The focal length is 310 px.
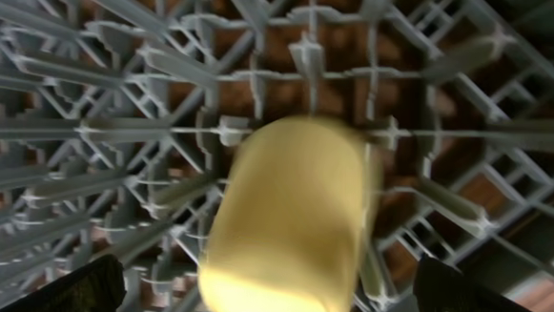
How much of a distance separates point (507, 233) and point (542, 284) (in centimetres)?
3.0

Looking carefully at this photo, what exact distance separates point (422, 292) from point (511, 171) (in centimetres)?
12.2

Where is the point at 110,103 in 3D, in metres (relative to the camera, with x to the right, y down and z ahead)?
(-0.128, -0.040, 0.233)

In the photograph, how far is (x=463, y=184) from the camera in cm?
17.9

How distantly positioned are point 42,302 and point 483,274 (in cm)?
19.3

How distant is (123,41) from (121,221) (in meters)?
0.136

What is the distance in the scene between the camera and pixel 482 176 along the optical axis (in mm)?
177

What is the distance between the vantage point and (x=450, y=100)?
18.3 centimetres

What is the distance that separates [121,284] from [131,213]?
0.158 metres

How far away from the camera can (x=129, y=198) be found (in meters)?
0.235

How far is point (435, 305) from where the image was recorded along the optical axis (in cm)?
8.5

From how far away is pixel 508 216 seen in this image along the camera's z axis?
175 millimetres

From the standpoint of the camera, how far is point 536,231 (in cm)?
16.3

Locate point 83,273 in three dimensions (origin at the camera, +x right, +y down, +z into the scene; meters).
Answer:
(-0.048, 0.029, 0.075)

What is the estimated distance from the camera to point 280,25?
203mm

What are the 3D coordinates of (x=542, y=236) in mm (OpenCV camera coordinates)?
(135, 41, 160)

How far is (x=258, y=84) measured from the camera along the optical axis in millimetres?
205
